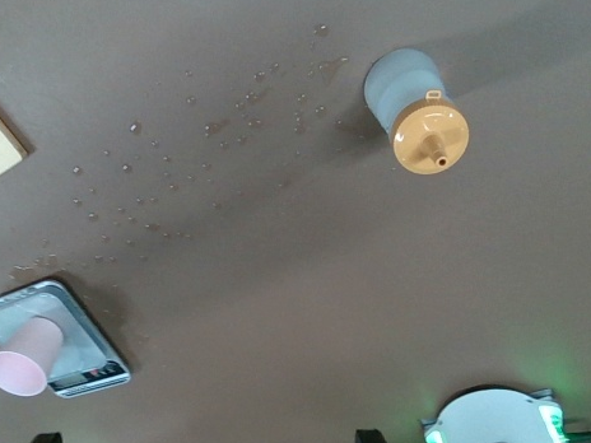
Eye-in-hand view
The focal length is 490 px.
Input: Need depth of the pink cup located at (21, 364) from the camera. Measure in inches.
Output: 23.8 in
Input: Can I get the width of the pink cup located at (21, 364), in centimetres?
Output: 6.5 cm
